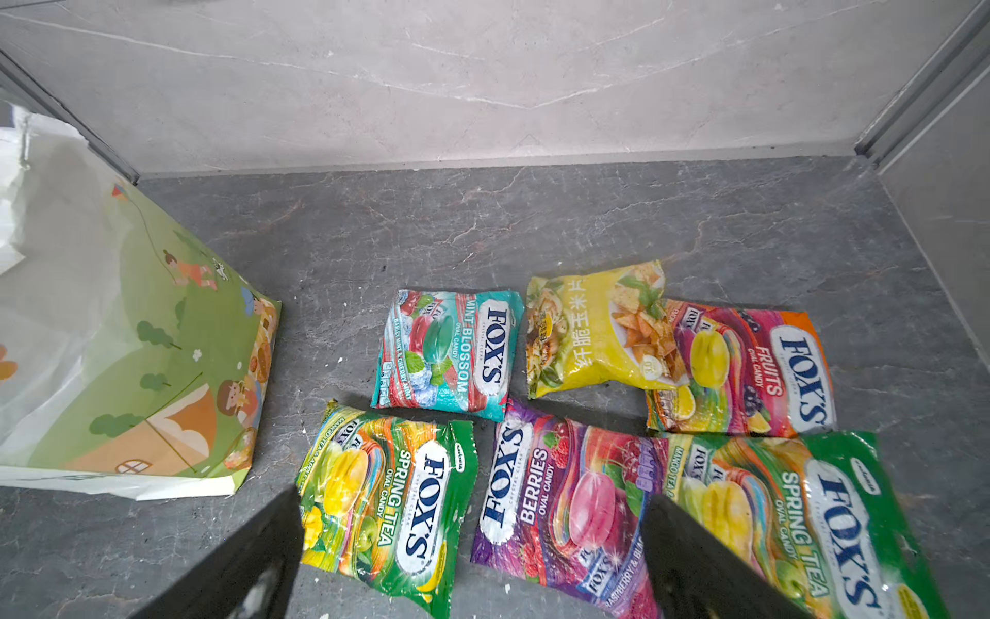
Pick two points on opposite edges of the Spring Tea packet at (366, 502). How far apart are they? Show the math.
Actual span: about 14.6 cm
Opposite edges: (298, 489), (462, 521)
Span in pixels = sqrt((462 - 298)^2 + (521 - 489)^2) = 167 px
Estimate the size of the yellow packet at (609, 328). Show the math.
Actual span: about 13.6 cm
Opposite edges: (527, 335), (670, 324)
Span in pixels = sqrt((670 - 527)^2 + (335 - 324)^2) = 143 px
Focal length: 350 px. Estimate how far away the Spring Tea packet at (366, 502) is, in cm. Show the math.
Depth = focal length * actual span / span in pixels = 350 * 14.6 / 167 = 30.6 cm
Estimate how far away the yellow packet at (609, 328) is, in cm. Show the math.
Depth = focal length * actual span / span in pixels = 350 * 13.6 / 143 = 33.3 cm
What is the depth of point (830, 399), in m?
0.285
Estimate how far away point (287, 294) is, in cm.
45.3
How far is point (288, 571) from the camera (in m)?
0.087
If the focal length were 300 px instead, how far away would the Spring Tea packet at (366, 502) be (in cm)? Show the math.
Depth = focal length * actual span / span in pixels = 300 * 14.6 / 167 = 26.2 cm
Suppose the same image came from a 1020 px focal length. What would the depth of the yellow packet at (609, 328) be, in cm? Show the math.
Depth = focal length * actual span / span in pixels = 1020 * 13.6 / 143 = 97.0 cm
